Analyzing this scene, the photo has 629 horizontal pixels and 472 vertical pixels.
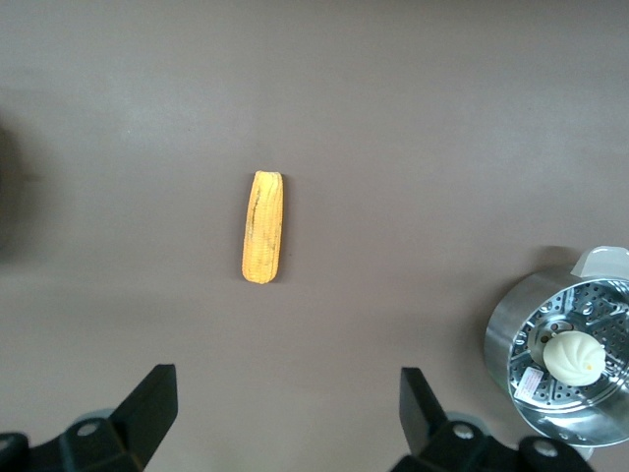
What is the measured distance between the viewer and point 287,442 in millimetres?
608

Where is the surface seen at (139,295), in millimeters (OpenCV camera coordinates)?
(-270, 88, 574)

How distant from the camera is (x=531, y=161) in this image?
21.07 inches

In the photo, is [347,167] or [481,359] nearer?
[347,167]

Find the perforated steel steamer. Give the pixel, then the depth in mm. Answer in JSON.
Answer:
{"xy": [507, 344], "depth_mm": 505}

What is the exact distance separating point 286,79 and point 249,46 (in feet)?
0.22

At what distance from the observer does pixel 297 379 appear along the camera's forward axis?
1.939 ft

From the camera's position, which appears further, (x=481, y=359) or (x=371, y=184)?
(x=481, y=359)

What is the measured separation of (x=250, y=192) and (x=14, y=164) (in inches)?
13.57

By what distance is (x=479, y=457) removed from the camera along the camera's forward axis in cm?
9.5

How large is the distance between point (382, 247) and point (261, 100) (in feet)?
0.88

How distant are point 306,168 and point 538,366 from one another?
464 millimetres

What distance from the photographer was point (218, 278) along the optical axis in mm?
568

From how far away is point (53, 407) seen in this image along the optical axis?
1.983 ft

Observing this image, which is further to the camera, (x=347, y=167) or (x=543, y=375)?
(x=543, y=375)

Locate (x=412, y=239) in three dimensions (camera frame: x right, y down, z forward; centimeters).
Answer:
(13.9, 0.3, 55.4)

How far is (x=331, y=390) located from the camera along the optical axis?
59.3 cm

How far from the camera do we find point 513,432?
0.60m
